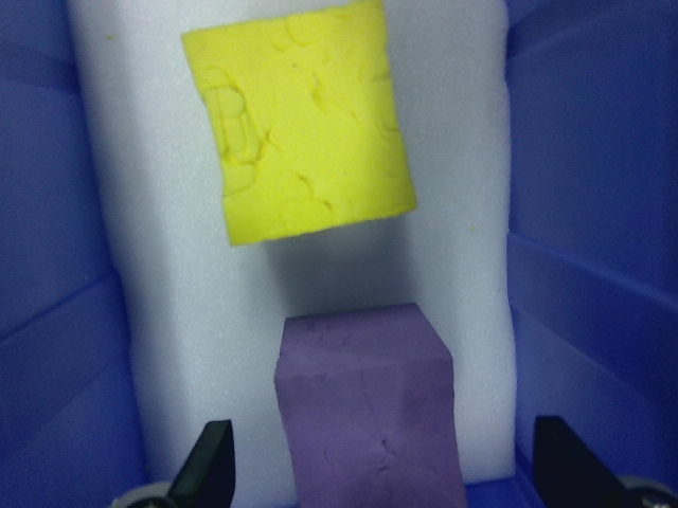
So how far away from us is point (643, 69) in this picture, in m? 0.123 m
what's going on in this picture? a gripper is looking down into a blue container with a worn yellow block and a purple block sitting on a pale padded surface.
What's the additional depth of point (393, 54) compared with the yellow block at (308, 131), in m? 0.052 m
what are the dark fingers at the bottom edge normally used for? gripping and picking things up
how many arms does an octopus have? an octopus has eight arms.
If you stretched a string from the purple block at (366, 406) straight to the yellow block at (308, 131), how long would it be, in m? 0.090 m
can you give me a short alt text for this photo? a yellow block and a purple block on a white liner inside a blue bin.
